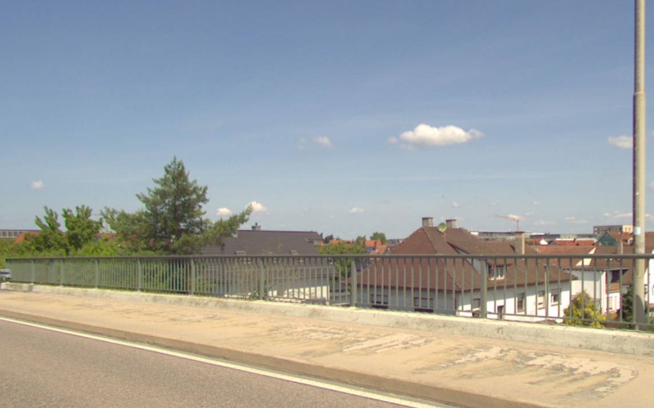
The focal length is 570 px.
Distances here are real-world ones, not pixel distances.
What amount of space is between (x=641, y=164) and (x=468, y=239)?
118 ft

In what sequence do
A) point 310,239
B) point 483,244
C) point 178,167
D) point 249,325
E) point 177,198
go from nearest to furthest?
point 249,325
point 178,167
point 177,198
point 483,244
point 310,239

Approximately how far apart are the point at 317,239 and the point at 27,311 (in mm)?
45413

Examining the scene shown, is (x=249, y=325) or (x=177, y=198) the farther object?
(x=177, y=198)

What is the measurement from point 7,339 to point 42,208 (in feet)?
84.8

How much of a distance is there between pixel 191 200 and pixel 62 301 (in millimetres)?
6154

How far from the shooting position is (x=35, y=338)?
10.1 m

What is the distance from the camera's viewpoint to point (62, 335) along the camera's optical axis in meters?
10.3

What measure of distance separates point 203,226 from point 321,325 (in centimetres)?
1378

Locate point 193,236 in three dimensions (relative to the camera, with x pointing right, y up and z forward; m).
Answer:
(-5.10, -1.26, 22.24)

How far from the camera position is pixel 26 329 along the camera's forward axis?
11351 millimetres

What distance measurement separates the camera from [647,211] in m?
6.75

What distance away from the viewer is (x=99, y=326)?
407 inches

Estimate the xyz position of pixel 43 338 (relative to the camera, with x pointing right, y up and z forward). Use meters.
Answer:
(-4.89, -2.28, 10.12)

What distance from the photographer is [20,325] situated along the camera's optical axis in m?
11.9

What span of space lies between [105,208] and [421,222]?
80.3 feet

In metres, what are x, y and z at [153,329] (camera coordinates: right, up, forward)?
(-2.90, -2.07, 9.70)

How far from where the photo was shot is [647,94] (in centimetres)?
683

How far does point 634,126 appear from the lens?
671 centimetres

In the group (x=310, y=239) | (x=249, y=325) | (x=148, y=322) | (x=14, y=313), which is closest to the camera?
(x=249, y=325)

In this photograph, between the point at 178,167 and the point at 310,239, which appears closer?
the point at 178,167

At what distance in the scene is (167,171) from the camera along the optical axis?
19.9m

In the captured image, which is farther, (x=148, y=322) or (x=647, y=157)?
(x=148, y=322)
